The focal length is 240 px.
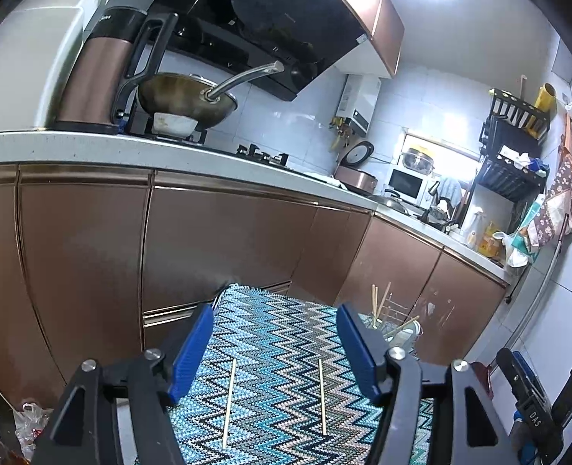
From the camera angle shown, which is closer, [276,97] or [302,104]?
[276,97]

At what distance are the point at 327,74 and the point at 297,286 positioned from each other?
1380mm

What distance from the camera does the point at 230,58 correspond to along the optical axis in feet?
2.543

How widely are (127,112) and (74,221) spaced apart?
382 mm

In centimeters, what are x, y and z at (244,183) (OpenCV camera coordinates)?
(-9.5, -11.3, 53.1)

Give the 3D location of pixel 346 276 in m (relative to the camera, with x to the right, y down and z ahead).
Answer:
(0.370, 0.267, 1.383)

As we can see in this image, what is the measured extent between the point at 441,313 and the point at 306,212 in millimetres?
942

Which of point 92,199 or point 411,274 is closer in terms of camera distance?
point 92,199

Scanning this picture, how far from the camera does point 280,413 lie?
30.8cm

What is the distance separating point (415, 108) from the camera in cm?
153.5

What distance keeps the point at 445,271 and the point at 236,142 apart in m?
1.259

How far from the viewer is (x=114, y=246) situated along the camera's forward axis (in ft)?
1.147

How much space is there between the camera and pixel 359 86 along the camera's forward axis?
55.20 inches

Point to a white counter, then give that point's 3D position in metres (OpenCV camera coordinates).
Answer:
[164, 151], at (-0.211, -0.144, 0.355)

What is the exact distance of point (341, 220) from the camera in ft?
3.261

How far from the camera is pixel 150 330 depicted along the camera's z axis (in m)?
0.475

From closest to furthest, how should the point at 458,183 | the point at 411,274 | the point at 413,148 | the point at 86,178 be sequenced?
the point at 86,178 → the point at 411,274 → the point at 458,183 → the point at 413,148

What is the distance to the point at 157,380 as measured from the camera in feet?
0.195
